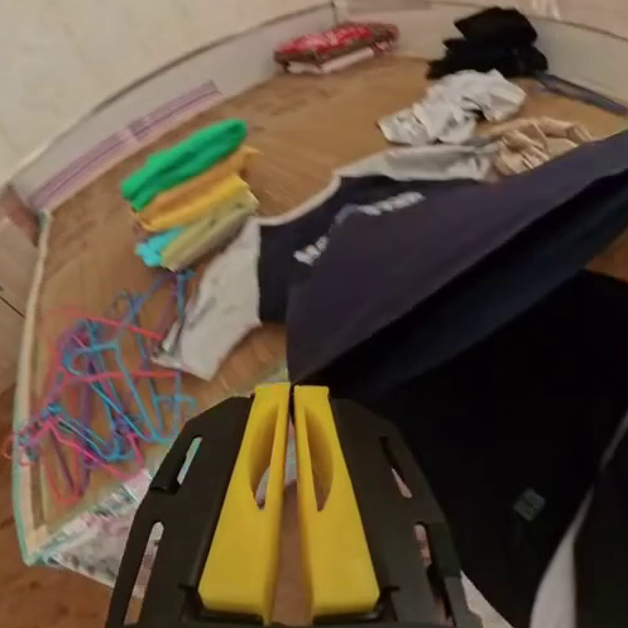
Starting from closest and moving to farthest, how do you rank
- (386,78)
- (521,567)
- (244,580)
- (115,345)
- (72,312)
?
1. (244,580)
2. (521,567)
3. (115,345)
4. (72,312)
5. (386,78)

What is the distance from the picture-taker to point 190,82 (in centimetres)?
183.9

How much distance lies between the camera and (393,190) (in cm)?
75.2

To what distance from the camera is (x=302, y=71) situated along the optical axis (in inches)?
74.00

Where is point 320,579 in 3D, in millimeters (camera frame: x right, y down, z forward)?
(2, 50, 55)

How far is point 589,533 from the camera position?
0.186m

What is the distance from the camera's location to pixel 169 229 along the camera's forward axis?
28.78 inches

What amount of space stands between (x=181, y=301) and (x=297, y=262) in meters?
0.256

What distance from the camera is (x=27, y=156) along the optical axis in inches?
60.67

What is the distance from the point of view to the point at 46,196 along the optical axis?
1.707m

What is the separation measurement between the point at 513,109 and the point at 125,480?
135.4cm

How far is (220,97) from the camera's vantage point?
1970mm

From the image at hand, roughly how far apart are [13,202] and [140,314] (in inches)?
61.49

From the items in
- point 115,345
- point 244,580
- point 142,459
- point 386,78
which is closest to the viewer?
point 244,580

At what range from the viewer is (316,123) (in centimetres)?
121.0

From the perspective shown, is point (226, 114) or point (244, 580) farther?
point (226, 114)

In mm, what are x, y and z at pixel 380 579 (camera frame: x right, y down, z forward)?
(14, 51, 56)

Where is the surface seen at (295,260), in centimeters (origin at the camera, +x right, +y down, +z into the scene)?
(-3.5, -10.1, 66.8)

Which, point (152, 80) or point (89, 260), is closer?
point (89, 260)

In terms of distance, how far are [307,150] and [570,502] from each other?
1.077 metres

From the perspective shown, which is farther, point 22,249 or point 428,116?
point 22,249

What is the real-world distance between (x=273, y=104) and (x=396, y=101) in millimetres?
648

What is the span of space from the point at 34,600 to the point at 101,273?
54.34 inches
